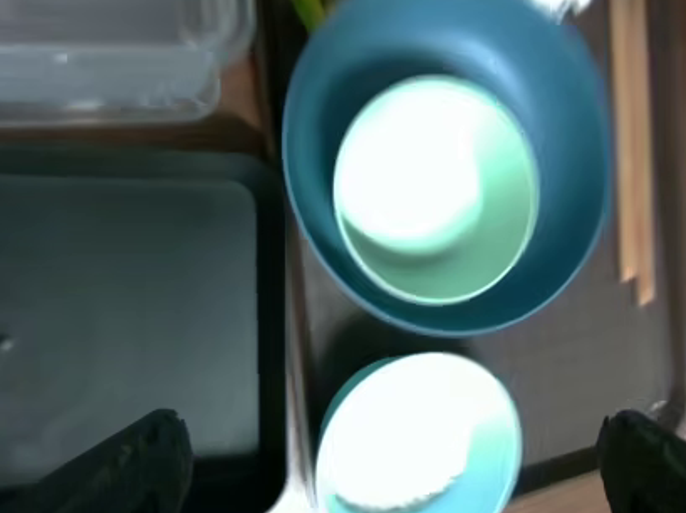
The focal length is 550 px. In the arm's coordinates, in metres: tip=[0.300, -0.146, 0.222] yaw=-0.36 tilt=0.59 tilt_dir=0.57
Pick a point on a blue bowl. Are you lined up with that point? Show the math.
Blue bowl: at (431, 22)
Spot straight below the gripper: (240, 309)
Offset right in the image ≈ 0.100 m
Offset up in the image ≈ 0.165 m
Image right, in the arm's axes = (cos(yaw), sin(yaw)) = (cos(-0.36), sin(-0.36)) = (0.936, -0.352)
Image up, in the arm's axes = (-sin(yaw), cos(yaw)) = (0.352, 0.936)
Move = offset right × image right + offset up × image up = 0.100 × (0.936, -0.352) + 0.165 × (0.352, 0.936) = (0.152, 0.119) m
Target = tip + move = (0.300, -0.146) + (0.152, 0.119) = (0.452, -0.027) m
Length of the move = √(0.152² + 0.119²) = 0.193 m
Lined up (within 0.02 m)? 0.193 ≥ 0.02, so no
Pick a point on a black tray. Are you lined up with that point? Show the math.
Black tray: at (62, 264)
Spot straight below the gripper: (240, 309)
Offset right in the image ≈ -0.087 m
Offset up in the image ≈ 0.025 m
Image right, in the arm's axes = (cos(yaw), sin(yaw)) = (cos(-0.36), sin(-0.36)) = (0.936, -0.352)
Image up, in the arm's axes = (-sin(yaw), cos(yaw)) = (0.352, 0.936)
Move = offset right × image right + offset up × image up = -0.087 × (0.936, -0.352) + 0.025 × (0.352, 0.936) = (-0.073, 0.054) m
Target = tip + move = (0.300, -0.146) + (-0.073, 0.054) = (0.227, -0.092) m
Length of the move = √((-0.073)² + 0.054²) = 0.091 m
Lined up (within 0.02 m)? 0.091 ≥ 0.02, so no
